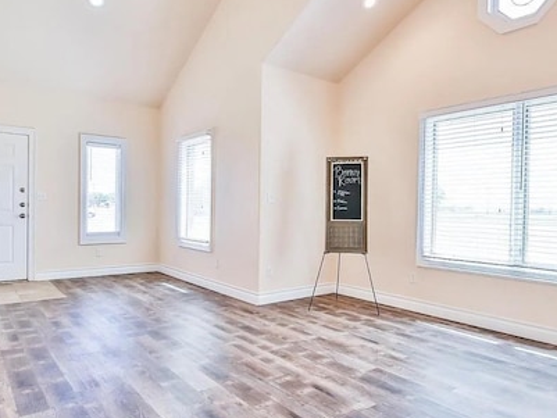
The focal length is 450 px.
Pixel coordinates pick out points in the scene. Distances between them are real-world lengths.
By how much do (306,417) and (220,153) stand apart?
13.1ft

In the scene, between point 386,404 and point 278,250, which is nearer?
point 386,404

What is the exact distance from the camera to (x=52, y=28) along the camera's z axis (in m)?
5.58

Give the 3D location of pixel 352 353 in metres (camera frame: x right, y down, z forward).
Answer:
(0.58, 1.13, 3.47)

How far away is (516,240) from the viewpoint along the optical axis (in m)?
4.05

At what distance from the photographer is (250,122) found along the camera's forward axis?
5.27 metres

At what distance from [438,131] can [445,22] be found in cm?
108

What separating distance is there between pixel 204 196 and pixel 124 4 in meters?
2.53

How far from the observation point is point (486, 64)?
168 inches

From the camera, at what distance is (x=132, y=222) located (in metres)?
7.31

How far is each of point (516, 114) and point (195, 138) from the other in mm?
4056

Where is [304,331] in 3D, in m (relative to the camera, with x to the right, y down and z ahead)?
(0.24, 1.13, 4.08)

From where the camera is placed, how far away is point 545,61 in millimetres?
3850

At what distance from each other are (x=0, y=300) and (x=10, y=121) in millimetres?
2621

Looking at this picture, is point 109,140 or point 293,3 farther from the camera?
point 109,140

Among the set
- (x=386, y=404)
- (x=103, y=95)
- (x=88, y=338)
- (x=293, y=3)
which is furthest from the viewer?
(x=103, y=95)

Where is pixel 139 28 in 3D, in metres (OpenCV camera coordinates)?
(-1.77, -2.30, 5.81)

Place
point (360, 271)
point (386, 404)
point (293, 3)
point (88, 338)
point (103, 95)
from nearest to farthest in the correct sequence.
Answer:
point (386, 404) → point (88, 338) → point (293, 3) → point (360, 271) → point (103, 95)

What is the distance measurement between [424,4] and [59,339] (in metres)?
4.80

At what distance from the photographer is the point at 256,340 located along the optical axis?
3.76 metres

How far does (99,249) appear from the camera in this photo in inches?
275

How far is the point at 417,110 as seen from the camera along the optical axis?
4843 millimetres

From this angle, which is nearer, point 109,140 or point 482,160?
point 482,160
